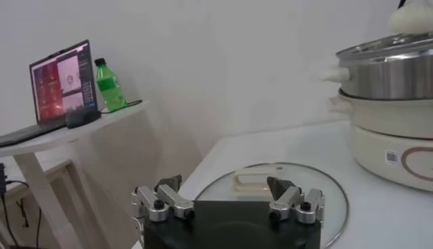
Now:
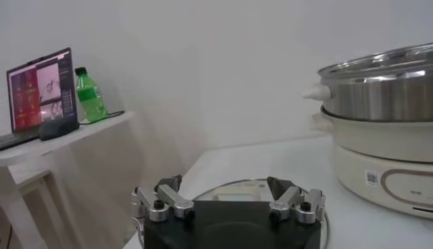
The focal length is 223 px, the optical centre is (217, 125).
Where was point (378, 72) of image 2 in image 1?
[400, 50]
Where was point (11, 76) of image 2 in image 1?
[33, 70]
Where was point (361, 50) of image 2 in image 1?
[380, 31]
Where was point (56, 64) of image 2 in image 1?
[76, 56]
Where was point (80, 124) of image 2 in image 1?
[102, 113]
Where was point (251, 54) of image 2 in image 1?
[265, 40]
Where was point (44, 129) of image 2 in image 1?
[69, 118]
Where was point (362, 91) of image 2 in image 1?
[382, 71]
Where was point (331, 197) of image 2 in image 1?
[349, 178]
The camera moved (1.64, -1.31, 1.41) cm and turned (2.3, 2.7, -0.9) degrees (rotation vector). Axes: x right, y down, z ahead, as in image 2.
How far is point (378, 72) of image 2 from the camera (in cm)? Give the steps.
Match in image 1: (400, 50)
Lens distortion: small
Corrected for the turn = (400, 50) rotated by (-2.3, -2.7, 0.9) degrees = (382, 65)
Parallax in y = 65 − 72 = -7 px, too small to triangulate
Depth ≈ 28.8 cm
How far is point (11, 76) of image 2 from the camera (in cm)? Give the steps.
Match in image 1: (33, 70)
Lens distortion: small
Corrected for the turn = (33, 70) rotated by (-2.3, -2.7, 0.9) degrees = (17, 74)
Parallax in x = 17 − 11 = 6 px, too small to triangulate
Depth ≈ 89.3 cm
